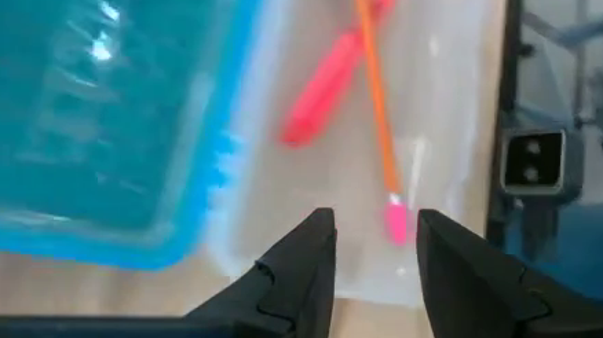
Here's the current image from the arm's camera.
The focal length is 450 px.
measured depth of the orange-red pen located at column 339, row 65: 25.9 cm.
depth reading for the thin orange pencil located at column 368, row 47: 27.0 cm.
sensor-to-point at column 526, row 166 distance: 28.5 cm.
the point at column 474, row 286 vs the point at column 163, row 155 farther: The point at column 163, row 155.
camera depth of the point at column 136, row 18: 21.0 cm.
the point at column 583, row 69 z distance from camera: 140.0 cm.
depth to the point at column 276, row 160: 23.9 cm.
